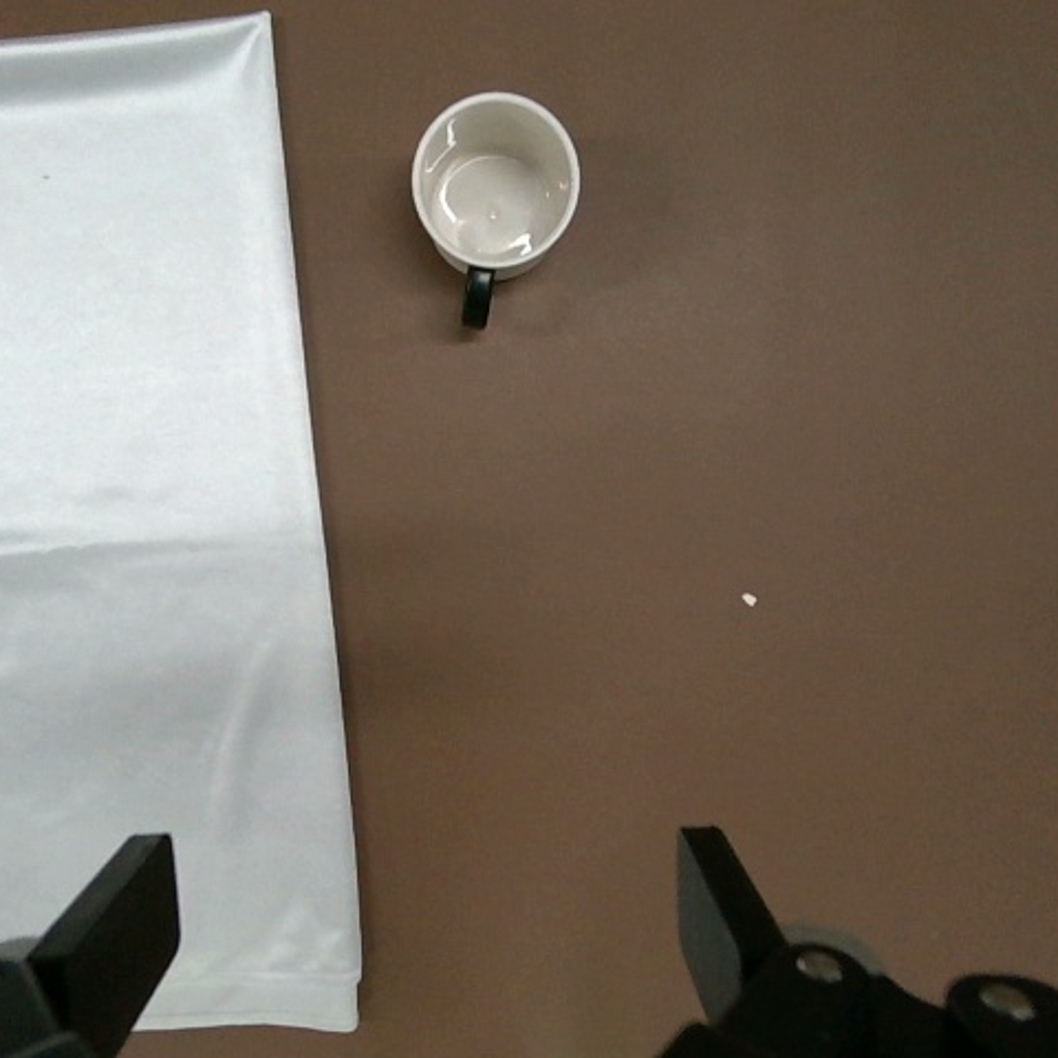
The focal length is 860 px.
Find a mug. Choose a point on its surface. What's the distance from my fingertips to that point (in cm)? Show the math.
Where the fingertips would meet: at (429, 843), depth ≈ 16.4 cm
Mug: at (497, 179), depth ≈ 56.4 cm
Forward = object depth - fingertip depth = 56.4 - 16.4 = 40.0 cm
Right of the fingertips ≈ 1.8 cm
Down from the fingertips ≈ -29.4 cm
Straight-line distance = √(forward² + right² + down²) = √(40.0² + 1.8² + (-29.4)²) = 49.7 cm
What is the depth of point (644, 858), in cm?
63.7
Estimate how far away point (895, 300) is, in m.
0.577
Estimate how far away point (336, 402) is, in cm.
58.7
